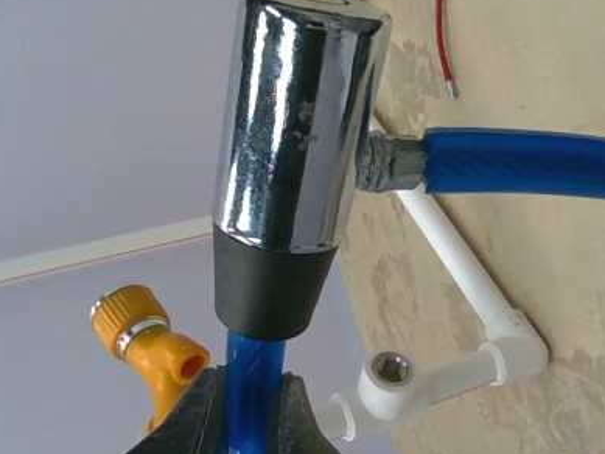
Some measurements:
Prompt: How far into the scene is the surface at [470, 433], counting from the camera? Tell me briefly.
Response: Around 62.9 centimeters.

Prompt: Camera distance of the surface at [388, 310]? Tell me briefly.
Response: It's roughly 75.0 centimeters from the lens.

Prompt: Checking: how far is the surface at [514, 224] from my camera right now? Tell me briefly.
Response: I'd say 51.9 centimeters.

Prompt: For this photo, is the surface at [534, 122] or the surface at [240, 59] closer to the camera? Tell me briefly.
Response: The surface at [240, 59].

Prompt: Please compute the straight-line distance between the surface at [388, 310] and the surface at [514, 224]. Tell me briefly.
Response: About 25.8 centimeters apart.

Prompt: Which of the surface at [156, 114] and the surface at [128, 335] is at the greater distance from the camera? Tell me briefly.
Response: The surface at [156, 114], I'd say.

